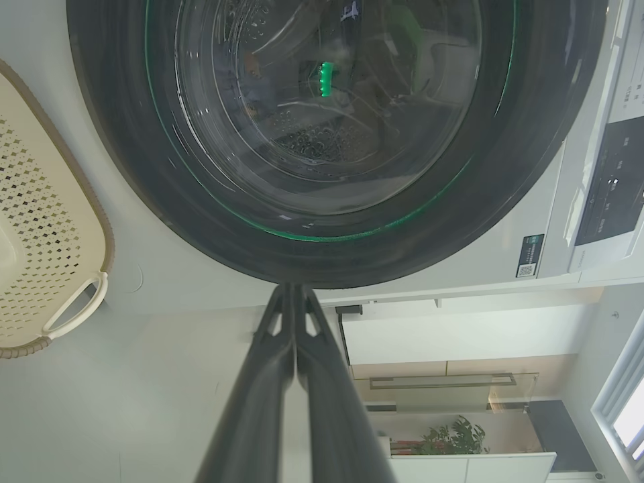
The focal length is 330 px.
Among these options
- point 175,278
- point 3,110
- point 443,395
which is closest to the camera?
point 3,110

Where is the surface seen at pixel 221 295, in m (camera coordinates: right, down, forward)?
(-0.145, 0.080, 0.465)

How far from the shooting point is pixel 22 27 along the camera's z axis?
28.2 cm

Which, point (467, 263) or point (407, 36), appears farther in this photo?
point (467, 263)

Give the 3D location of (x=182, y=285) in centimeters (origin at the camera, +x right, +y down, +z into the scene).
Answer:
(-20.3, 6.5, 45.9)

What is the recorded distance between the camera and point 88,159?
0.358m

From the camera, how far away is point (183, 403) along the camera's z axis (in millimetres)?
874

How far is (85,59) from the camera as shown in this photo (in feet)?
0.924

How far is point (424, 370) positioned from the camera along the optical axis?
3.623m

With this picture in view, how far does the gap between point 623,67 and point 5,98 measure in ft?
2.057

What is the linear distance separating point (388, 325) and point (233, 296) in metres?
2.897

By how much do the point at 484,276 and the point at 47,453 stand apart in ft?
2.274

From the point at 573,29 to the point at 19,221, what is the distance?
1.882 feet

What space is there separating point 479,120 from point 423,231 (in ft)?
0.386

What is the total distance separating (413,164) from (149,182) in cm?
28.4

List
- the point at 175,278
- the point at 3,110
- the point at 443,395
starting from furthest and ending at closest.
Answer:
the point at 443,395, the point at 175,278, the point at 3,110

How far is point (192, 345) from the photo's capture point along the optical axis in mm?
934

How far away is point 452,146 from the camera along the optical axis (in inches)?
13.39

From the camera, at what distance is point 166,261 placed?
43.7 centimetres

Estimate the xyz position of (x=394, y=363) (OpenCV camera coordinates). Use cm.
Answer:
(79.0, 134.0, 358.8)

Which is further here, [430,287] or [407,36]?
[430,287]

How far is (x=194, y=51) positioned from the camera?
1.025 feet
